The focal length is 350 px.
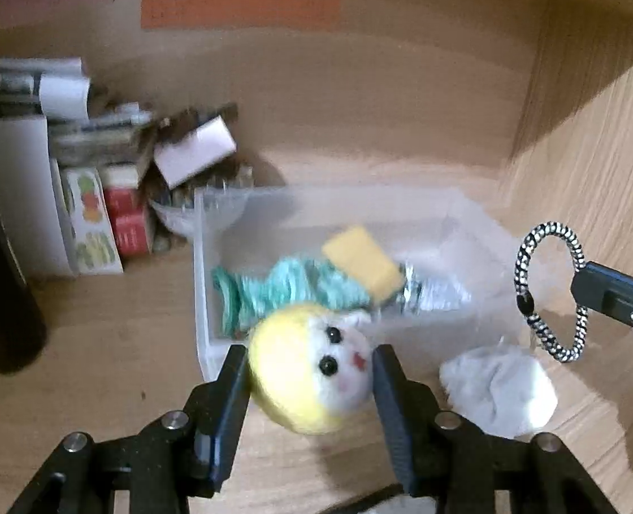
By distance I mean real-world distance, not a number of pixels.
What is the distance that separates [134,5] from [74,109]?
152mm

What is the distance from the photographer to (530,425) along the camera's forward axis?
167mm

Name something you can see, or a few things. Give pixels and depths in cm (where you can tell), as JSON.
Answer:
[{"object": "yellow sponge", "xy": [361, 261], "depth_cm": 26.0}, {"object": "hair tie", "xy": [546, 291]}, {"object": "clear plastic bin", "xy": [205, 309]}]

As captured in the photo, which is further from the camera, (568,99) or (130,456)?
(568,99)

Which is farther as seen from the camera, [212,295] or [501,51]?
[501,51]

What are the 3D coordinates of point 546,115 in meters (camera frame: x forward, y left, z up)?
(0.397, -0.337, 0.210)

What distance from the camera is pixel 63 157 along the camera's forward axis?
20.2cm

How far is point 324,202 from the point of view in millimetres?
299

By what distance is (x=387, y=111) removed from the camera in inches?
15.63

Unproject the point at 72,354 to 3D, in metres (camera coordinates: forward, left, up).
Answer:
(0.208, 0.185, -0.073)

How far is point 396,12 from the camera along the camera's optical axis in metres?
0.319

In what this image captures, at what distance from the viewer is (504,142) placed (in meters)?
0.470

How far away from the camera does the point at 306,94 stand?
1.173ft

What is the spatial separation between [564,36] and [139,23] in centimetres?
53.3

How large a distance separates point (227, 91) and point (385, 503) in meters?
0.380

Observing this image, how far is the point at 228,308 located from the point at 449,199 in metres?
0.245

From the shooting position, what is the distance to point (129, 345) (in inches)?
8.94

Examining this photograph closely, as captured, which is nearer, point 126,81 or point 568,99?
point 126,81
